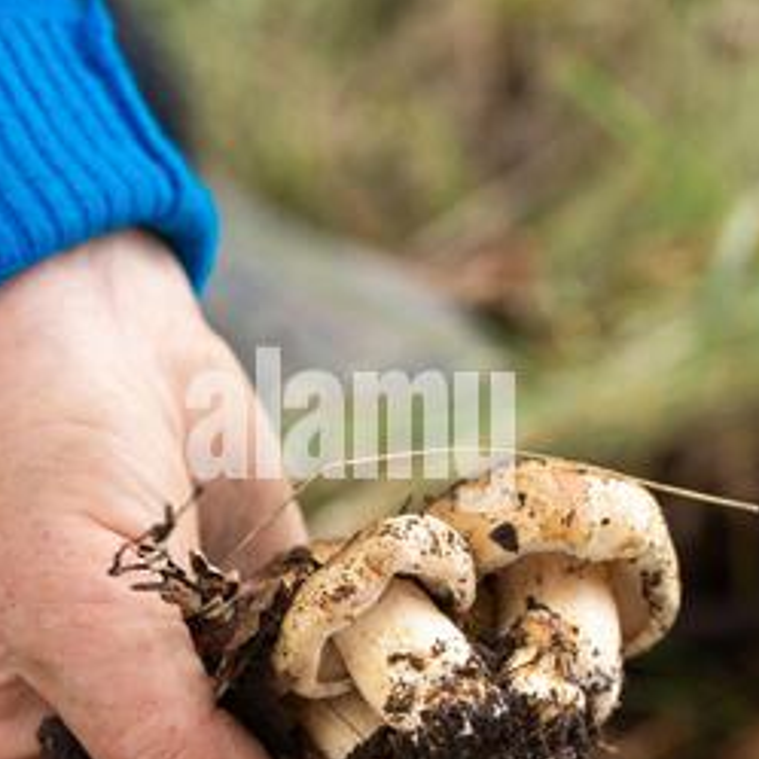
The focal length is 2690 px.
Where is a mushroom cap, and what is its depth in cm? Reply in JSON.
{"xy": [574, 531], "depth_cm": 44.3}
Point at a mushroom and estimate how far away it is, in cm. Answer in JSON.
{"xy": [394, 696], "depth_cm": 43.3}
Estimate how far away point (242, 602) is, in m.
0.449
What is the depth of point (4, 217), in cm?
47.5
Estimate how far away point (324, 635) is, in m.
0.436
